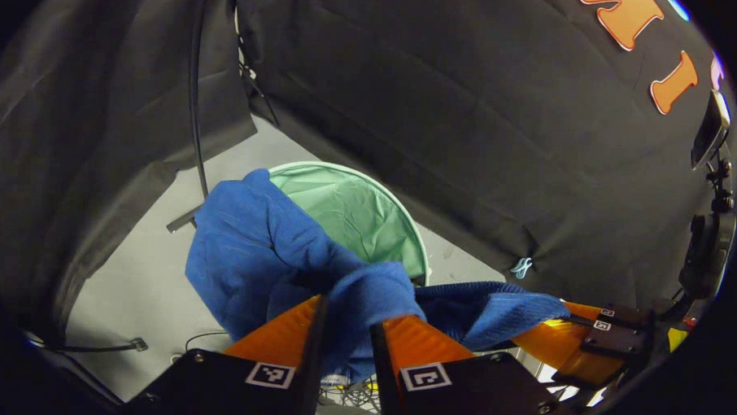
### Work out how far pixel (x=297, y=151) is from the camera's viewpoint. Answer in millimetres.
Approx. 829 millimetres

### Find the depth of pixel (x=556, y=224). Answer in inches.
Approx. 31.1 inches

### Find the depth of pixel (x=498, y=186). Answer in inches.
Approx. 29.7 inches

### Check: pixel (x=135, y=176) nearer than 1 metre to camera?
Yes

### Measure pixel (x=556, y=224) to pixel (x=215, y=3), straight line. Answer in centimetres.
Approx. 131.4 centimetres

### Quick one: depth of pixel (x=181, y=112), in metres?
Approx. 0.506 metres

